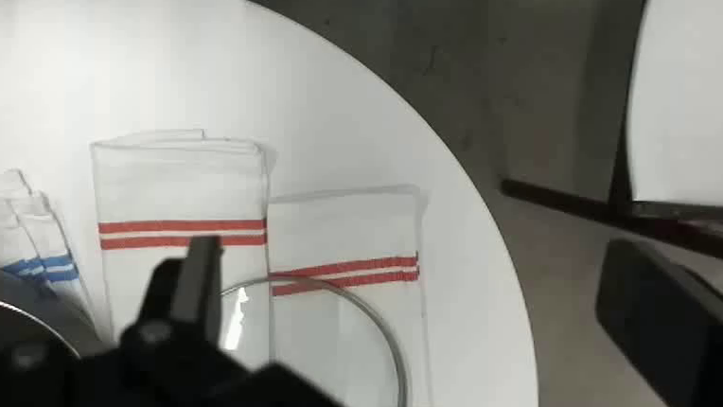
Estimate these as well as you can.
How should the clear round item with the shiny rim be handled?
Hold it gently but securely and set it down softly, since it looks like glass and could break.
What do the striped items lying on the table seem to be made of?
They seem to be made of woven fabric, like kitchen towels.
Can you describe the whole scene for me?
A white table with a rounded edge holds folded white cloths with coloured stripes, along with a clear round item that has a shiny rim. Dark gripper parts show along the bottom and at the right. Beyond the table there is a greyish floor and part of another white surface.
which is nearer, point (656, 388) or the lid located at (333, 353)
point (656, 388)
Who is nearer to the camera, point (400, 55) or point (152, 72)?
point (152, 72)
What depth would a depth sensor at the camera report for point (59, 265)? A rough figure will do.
approx. 608 millimeters
